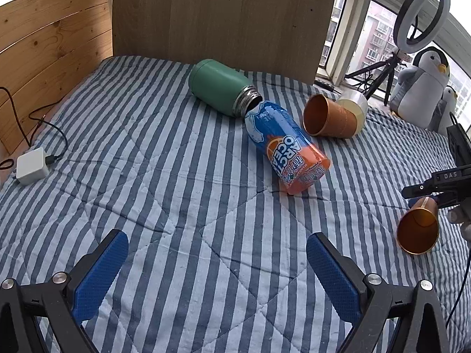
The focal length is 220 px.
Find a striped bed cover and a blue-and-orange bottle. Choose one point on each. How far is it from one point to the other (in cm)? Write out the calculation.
Striped bed cover: at (215, 286), depth: about 18.6 cm
Blue-and-orange bottle: at (299, 163), depth: about 23.0 cm
Gap across the image: about 15.1 cm
Depth gap = 23.0 - 18.6 = 4.4 cm
Straight-line distance = sqrt(gap across the image^2 + depth gap^2) = sqrt(15.1^2 + 4.4^2) = 15.7 cm
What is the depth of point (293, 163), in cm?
23.7
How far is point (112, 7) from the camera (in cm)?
41.3
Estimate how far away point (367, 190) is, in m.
0.284
